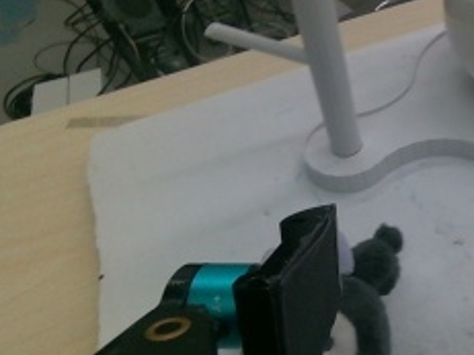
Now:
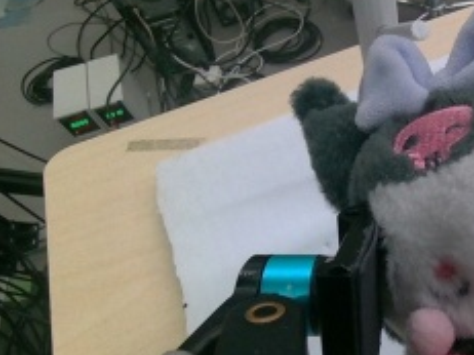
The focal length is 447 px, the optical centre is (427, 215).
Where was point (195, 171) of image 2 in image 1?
[133, 143]
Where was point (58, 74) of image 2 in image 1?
[39, 88]
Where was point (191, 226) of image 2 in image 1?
[120, 197]
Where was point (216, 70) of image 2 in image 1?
hidden
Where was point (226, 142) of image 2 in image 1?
[170, 115]
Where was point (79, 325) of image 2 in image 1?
out of view
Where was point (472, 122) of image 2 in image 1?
moved
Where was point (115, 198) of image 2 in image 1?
[46, 173]
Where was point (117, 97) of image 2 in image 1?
hidden
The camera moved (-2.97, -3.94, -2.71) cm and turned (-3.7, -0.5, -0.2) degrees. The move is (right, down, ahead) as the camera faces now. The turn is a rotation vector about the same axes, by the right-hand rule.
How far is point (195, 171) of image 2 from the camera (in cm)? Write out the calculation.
Match in image 1: (133, 143)
Lens distortion: small
Corrected for the turn = (133, 143) rotated by (3.7, 0.5, 0.2) degrees = (135, 113)
Parallax in x = 135 - 195 = -60 px
Pixels from centre = 135 - 427 = -292 px
Depth = (focal length × move right - pixels from centre × move ahead) / parallax = (447 × (-2.97) - (-292) × (-2.71)) / (-60) = (-1327.59 - 791.32) / (-60) = -2118.91 / (-60) = 35.3 cm
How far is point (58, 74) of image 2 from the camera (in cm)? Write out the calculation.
Match in image 1: (39, 88)
Lens distortion: small
Corrected for the turn = (39, 88) rotated by (3.7, 0.5, 0.2) degrees = (38, 56)
Parallax in x = 38 - 58 = -20 px
Pixels from centre = 38 - 427 = -389 px
Depth = (focal length × move right - pixels from centre × move ahead) / parallax = (447 × (-2.97) - (-389) × (-2.71)) / (-20) = (-1327.59 - 1054.19) / (-20) = -2381.78 / (-20) = 119.1 cm
